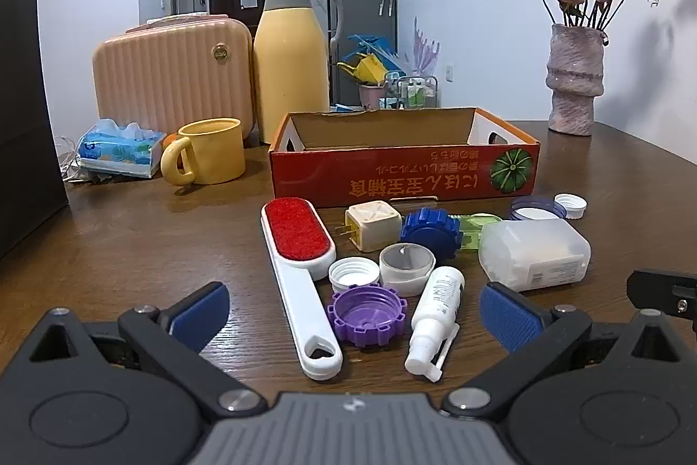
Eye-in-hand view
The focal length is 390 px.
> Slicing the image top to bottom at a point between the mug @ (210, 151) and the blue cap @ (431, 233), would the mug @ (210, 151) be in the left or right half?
Left.
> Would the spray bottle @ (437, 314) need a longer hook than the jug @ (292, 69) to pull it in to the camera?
No.
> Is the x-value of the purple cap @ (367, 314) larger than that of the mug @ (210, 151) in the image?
Yes.
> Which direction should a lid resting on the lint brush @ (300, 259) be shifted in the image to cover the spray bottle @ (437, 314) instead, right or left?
Right.
